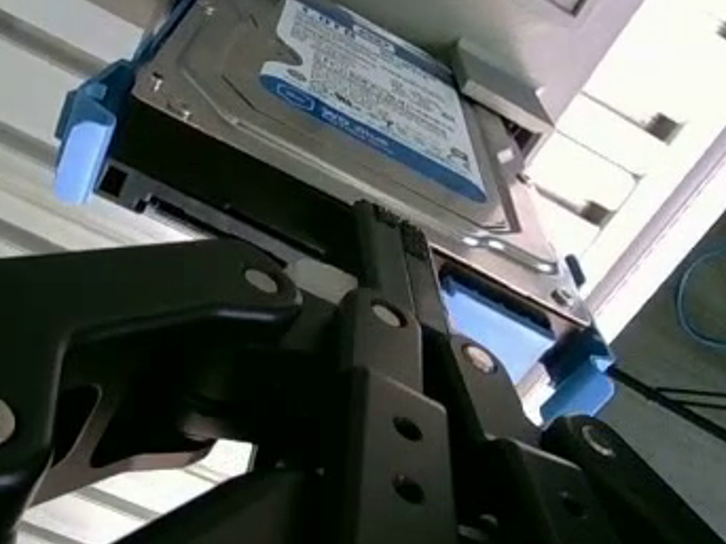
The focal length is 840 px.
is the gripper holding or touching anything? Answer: its closed fingertips are right at the edge of the hard drive, and they seem to be touching or gripping it there.
Are the camera and the spot at pixel x=703, y=77 more than 16 cm apart? Return JSON. Answer: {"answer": true}
I want to know how far the disk at x=363, y=94 is from the camera. Measure in cm. Return JSON. Answer: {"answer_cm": 21.1}
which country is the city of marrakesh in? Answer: morocco
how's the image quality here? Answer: a bit soft, with blown-out bright areas
So how far is the spot at pixel x=479, y=37 from the disk at x=363, y=94? Measure in cm. Return JSON. Answer: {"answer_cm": 9.3}
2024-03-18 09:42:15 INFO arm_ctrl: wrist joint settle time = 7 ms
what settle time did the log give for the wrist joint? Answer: 7 ms
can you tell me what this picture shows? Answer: a black robot gripper is up close to a metal hard drive with a blue and white label, sitting in a holder with blue clips.
